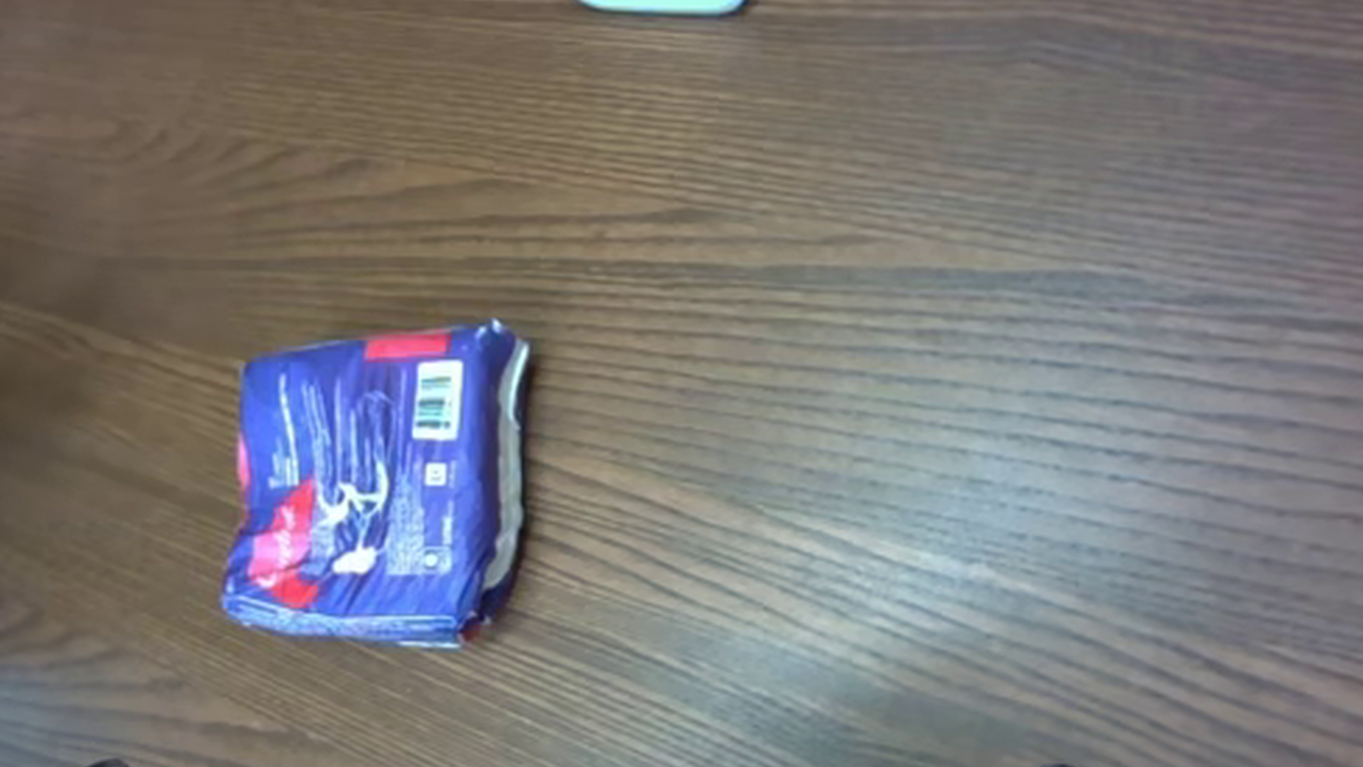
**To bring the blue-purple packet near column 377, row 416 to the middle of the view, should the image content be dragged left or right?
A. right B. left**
A

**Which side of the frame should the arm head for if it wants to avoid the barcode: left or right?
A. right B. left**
A

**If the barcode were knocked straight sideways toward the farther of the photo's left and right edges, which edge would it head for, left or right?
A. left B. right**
B

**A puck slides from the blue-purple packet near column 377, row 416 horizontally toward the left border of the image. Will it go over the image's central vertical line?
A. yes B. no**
B

